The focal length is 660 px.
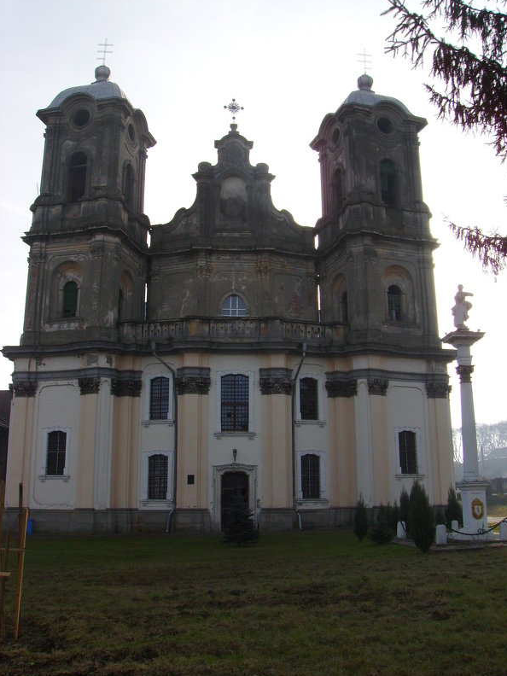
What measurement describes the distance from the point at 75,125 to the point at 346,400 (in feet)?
68.0

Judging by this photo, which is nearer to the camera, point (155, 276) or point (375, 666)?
point (375, 666)

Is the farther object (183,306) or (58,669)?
(183,306)

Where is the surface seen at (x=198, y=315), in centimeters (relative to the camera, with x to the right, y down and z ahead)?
(-275, -113, 3291)

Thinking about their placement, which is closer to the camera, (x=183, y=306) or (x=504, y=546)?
(x=504, y=546)

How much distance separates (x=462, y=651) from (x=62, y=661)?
16.9 ft

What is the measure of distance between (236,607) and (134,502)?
20.3m

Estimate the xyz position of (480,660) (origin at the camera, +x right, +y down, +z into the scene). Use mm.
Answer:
(2789, 3965, 8103)

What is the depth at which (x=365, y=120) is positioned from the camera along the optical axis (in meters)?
36.1

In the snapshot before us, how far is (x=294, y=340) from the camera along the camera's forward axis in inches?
1270

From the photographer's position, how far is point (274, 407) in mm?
31300

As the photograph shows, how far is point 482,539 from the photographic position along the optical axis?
70.1 ft

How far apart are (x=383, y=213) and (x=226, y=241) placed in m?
8.46

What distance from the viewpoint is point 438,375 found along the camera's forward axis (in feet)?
109

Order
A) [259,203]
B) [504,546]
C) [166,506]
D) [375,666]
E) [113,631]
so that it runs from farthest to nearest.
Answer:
[259,203] > [166,506] > [504,546] > [113,631] > [375,666]

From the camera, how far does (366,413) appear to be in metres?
31.4

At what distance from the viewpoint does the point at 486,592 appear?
474 inches

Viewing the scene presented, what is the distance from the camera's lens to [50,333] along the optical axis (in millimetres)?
32388

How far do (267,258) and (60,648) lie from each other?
27.8 m

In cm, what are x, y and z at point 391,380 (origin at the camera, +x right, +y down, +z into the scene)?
(679, 208, 3240)

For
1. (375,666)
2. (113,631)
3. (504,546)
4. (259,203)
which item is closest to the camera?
(375,666)

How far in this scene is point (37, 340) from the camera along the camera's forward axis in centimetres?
3223

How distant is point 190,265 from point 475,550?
21549 mm
